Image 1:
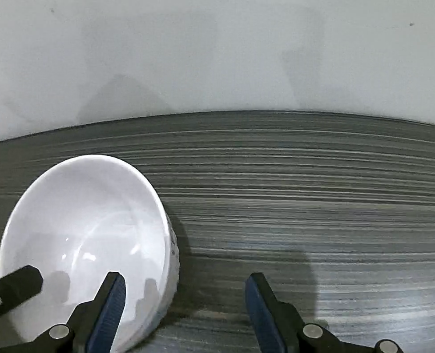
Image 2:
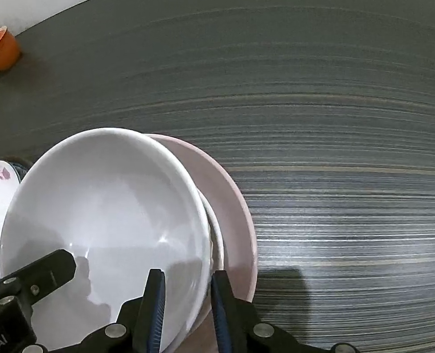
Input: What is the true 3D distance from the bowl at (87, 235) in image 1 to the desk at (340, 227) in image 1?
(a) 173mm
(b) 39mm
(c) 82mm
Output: (a) 173mm
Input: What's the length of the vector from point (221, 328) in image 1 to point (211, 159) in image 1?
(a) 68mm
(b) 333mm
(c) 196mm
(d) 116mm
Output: (d) 116mm
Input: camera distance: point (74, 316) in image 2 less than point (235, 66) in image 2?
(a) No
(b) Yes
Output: (b) Yes
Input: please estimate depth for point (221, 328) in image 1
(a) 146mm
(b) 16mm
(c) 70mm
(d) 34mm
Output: (a) 146mm
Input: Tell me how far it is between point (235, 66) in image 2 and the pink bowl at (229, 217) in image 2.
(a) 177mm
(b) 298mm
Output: (a) 177mm
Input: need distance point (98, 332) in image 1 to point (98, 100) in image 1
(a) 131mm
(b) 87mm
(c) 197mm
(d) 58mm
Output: (c) 197mm
